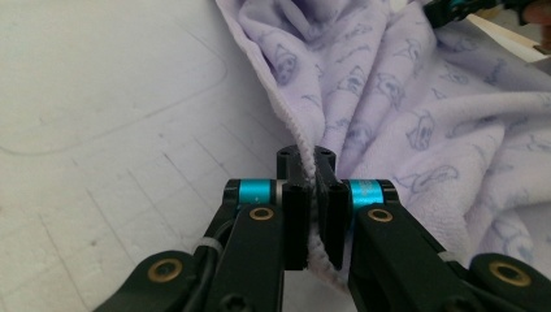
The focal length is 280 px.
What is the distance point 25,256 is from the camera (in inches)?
4.40

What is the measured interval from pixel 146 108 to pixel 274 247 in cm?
14.7

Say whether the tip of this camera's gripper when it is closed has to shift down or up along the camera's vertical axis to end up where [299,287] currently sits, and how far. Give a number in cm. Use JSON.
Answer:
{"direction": "down", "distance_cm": 4.9}

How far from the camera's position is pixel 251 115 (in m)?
0.185

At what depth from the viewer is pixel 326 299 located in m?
0.119

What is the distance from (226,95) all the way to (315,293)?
13.4 cm

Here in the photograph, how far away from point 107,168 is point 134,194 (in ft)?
0.074

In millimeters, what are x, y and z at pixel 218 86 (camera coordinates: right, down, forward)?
(-40, -49, 198)

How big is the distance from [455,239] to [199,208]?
0.110m

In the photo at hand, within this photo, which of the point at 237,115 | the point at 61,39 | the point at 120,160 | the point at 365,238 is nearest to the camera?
the point at 365,238

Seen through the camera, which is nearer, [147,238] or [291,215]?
[291,215]

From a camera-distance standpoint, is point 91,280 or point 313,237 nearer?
point 313,237

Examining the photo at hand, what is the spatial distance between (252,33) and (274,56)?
3.1 cm

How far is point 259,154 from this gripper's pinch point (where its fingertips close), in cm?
5.5

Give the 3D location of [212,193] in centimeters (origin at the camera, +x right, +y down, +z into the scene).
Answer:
(-3.2, 1.9, 14.3)

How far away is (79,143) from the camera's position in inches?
5.89

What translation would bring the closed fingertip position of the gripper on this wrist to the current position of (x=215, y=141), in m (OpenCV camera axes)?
(-0.045, -0.016, 0.052)

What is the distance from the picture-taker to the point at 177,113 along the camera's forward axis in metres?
0.175

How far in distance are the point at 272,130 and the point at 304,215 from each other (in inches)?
4.11

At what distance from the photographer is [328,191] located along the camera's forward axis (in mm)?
77

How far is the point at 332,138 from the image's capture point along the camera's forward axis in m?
0.146

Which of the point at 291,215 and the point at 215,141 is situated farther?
the point at 215,141

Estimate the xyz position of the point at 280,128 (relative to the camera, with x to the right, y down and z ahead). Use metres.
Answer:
(0.003, -0.018, 0.181)

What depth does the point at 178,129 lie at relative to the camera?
0.547ft

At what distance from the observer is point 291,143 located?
174mm

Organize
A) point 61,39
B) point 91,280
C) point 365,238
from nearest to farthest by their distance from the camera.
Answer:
point 365,238 → point 91,280 → point 61,39

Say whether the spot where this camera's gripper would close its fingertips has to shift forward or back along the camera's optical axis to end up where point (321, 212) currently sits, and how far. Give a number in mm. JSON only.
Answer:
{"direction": "back", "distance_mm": 30}
